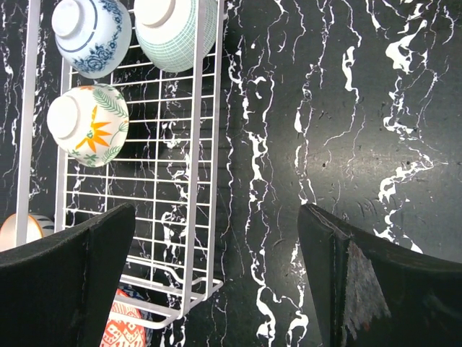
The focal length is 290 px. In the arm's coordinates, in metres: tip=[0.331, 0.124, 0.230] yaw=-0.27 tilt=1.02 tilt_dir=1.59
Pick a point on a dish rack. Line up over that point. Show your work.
Dish rack: at (164, 173)
Spot straight below the gripper: (293, 202)
Offset right in the image ≈ -0.186 m
Offset up in the image ≈ 0.043 m
Image right, in the arm's axes = (cos(yaw), sin(yaw)) = (cos(-0.27), sin(-0.27)) = (0.964, -0.267)
Image up, in the arm's axes = (-sin(yaw), cos(yaw)) = (0.267, 0.964)
Move = offset right * image right + offset up * image up = -0.186 * (0.964, -0.267) + 0.043 * (0.267, 0.964) = (-0.168, 0.091) m
Goal = tip + move = (0.331, 0.124) + (-0.168, 0.091) = (0.163, 0.215) m
Length of the move = sqrt((-0.168)^2 + 0.091^2) = 0.191 m
Lined up already (within 0.02 m)? 0.191 >= 0.02, so no
